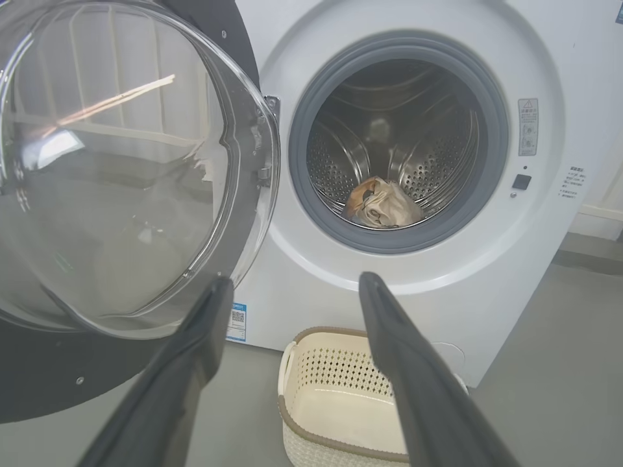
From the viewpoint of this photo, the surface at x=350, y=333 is 23.5 in away.
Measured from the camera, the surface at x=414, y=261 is 21.9 in away.
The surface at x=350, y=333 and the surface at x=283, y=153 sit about 13.7 in from each other.
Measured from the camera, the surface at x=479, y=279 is 21.0 in away.
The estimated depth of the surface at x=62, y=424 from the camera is 19.6 in.
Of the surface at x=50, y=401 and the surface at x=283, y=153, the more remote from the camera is the surface at x=283, y=153.
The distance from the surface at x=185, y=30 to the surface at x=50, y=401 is 12.9 in.
